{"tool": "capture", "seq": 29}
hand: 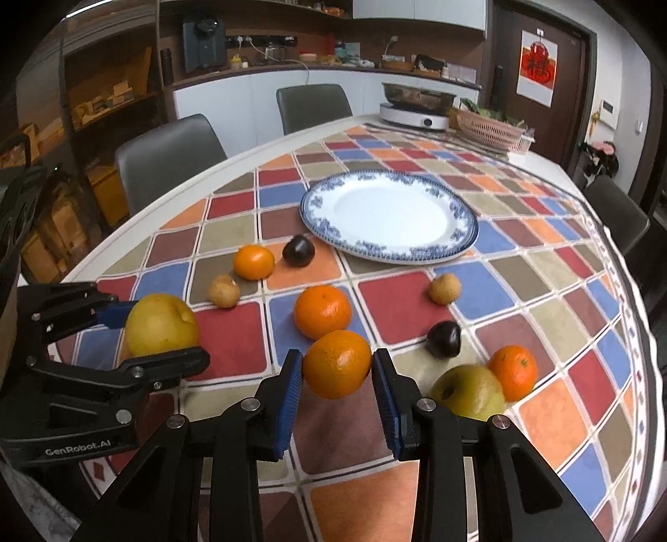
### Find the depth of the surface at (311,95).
78.6 centimetres

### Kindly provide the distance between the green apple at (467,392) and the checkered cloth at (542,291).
19.5 centimetres

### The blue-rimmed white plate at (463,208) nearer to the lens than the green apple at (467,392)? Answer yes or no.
no

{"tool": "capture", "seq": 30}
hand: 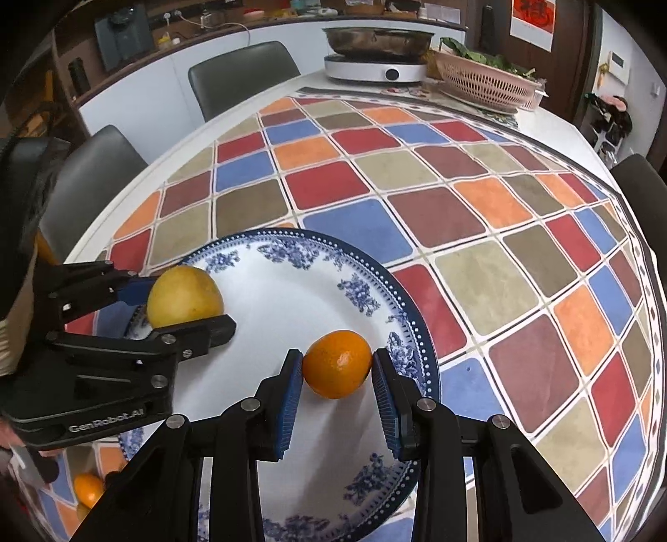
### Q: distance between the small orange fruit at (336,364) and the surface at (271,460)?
5.1 centimetres

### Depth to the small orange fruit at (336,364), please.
10.5 centimetres

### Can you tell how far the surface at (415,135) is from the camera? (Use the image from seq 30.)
28.3 centimetres

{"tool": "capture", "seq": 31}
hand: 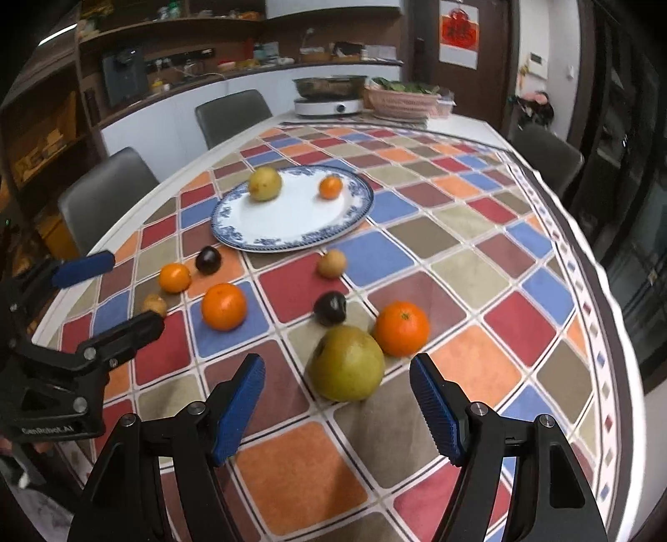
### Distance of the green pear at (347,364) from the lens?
13.9 centimetres

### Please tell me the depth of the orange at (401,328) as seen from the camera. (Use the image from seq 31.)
16.8 centimetres

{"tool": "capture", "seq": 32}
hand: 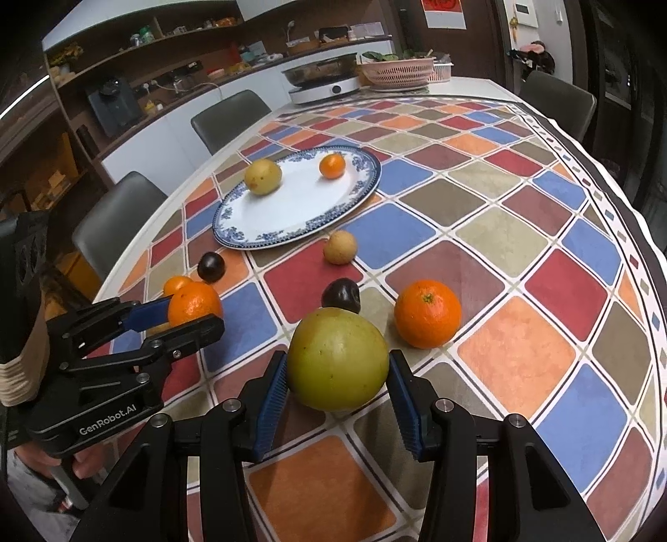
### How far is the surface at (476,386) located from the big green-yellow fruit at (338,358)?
9.0 centimetres

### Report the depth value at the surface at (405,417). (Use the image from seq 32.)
8.0 centimetres

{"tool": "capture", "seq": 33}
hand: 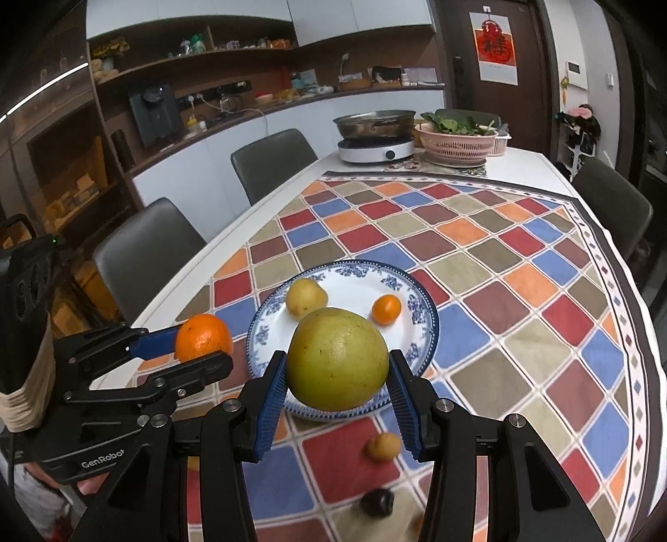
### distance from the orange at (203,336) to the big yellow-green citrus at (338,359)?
9.2 centimetres

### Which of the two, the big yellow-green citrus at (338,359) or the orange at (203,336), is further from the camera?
the orange

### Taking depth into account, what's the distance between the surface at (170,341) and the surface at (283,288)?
20.0 centimetres

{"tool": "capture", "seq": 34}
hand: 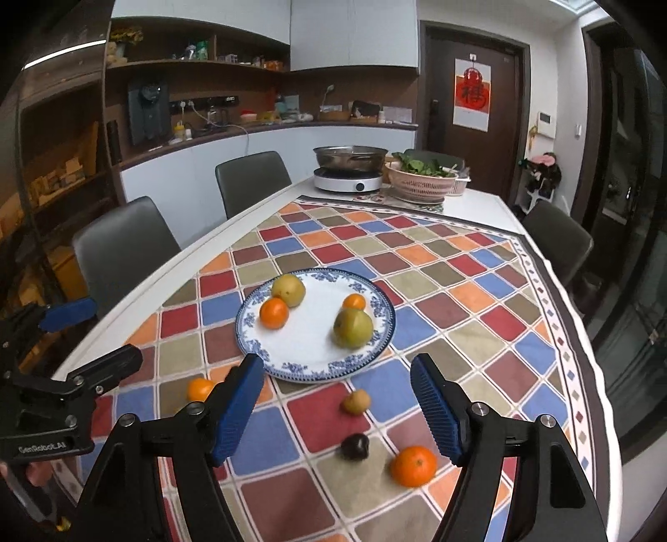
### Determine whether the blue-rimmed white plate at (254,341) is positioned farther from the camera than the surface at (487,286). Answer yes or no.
no

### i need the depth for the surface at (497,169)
183.4 centimetres

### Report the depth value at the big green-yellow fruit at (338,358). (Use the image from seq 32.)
9.8 centimetres

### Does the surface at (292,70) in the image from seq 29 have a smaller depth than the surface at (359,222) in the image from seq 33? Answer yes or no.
no

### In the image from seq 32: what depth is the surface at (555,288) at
14.3 centimetres

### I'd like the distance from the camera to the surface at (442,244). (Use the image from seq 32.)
19.5 centimetres

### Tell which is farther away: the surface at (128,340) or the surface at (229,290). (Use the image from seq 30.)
the surface at (229,290)

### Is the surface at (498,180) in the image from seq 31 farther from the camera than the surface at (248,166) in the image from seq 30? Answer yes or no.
yes

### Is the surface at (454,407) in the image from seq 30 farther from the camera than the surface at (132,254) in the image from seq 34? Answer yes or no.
no

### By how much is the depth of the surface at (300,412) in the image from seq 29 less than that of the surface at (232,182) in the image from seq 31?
25.7 centimetres

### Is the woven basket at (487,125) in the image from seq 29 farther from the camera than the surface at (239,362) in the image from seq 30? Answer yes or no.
yes

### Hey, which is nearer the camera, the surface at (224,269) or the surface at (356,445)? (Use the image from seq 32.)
the surface at (356,445)

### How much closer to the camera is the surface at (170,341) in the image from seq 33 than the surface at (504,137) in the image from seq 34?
148.4 centimetres

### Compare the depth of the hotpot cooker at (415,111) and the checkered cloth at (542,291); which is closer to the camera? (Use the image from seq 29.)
the checkered cloth

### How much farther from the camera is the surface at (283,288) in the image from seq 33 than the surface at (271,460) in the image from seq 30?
28.1 centimetres

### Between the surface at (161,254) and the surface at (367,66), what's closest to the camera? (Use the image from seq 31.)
the surface at (161,254)

